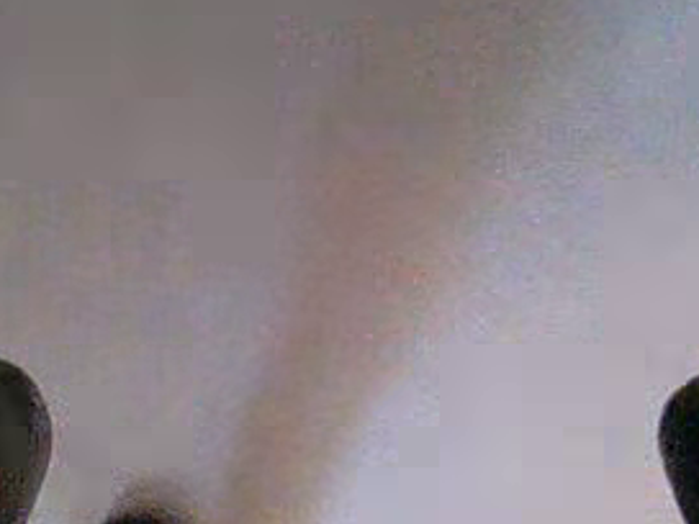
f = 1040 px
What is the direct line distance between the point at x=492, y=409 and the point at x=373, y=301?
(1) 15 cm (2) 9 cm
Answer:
2
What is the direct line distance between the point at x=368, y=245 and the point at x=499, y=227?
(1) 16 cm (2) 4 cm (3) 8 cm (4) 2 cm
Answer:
3
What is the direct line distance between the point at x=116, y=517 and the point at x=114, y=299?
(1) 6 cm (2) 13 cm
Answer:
2
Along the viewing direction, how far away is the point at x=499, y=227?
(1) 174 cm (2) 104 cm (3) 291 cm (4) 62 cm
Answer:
4
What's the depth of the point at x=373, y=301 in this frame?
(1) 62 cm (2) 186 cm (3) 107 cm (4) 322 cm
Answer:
1
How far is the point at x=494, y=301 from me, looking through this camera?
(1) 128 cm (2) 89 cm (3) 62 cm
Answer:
3
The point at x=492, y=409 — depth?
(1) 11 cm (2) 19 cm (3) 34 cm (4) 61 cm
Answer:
4
